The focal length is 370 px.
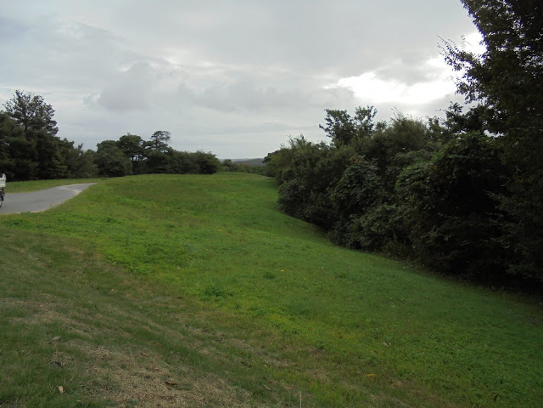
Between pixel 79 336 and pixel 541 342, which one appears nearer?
pixel 79 336

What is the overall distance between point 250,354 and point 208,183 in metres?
34.4

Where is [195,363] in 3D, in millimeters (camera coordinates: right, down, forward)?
(-923, 1933, 4500)

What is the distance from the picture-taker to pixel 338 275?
34.5 feet

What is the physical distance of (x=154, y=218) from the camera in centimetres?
1709

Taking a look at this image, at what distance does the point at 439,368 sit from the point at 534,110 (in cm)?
490

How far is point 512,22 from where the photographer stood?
6902mm

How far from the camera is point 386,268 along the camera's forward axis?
1309 centimetres

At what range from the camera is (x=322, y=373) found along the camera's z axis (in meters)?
5.20

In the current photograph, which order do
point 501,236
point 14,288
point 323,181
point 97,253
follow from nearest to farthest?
point 14,288 → point 97,253 → point 501,236 → point 323,181

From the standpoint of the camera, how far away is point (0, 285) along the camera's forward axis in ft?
17.9

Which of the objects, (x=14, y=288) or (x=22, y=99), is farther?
(x=22, y=99)

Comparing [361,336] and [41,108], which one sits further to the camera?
[41,108]

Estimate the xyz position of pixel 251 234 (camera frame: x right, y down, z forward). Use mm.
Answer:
(-887, 1339, 16469)

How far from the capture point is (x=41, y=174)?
39.1 meters

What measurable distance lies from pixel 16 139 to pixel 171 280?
35110 mm

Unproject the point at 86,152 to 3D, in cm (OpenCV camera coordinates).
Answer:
(-2606, -722, 5206)

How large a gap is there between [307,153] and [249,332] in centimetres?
2357

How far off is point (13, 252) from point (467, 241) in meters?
13.5

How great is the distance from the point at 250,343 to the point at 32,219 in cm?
1000

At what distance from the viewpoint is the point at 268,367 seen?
506 centimetres

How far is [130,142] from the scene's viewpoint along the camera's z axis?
220ft

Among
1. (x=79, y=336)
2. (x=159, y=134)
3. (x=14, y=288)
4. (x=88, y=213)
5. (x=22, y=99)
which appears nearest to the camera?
(x=79, y=336)
